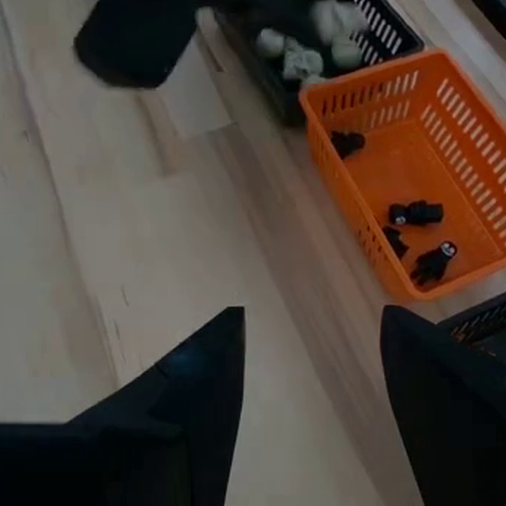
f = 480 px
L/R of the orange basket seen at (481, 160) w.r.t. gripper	Right.
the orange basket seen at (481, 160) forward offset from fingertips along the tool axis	9 in.
